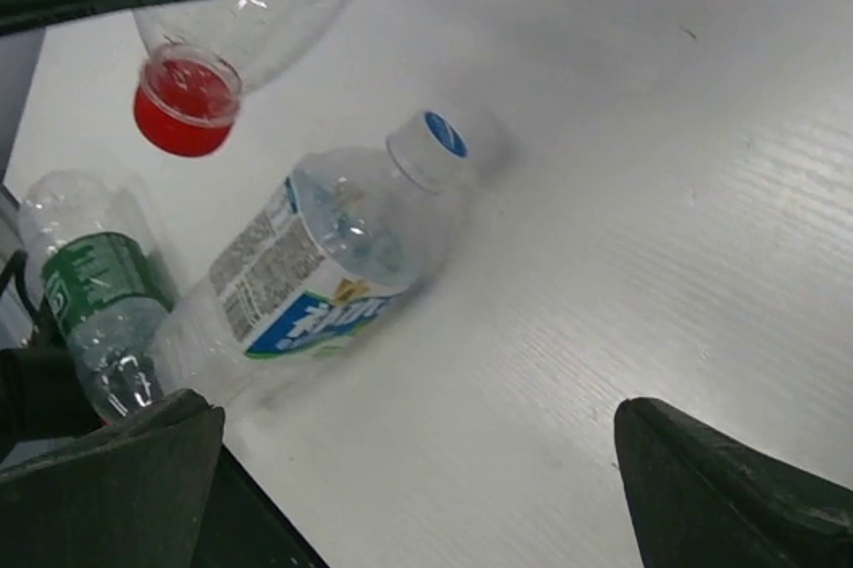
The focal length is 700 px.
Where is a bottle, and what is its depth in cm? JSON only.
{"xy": [83, 221], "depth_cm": 44.2}
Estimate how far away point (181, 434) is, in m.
0.128
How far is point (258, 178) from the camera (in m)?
0.408
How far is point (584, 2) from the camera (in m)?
0.289
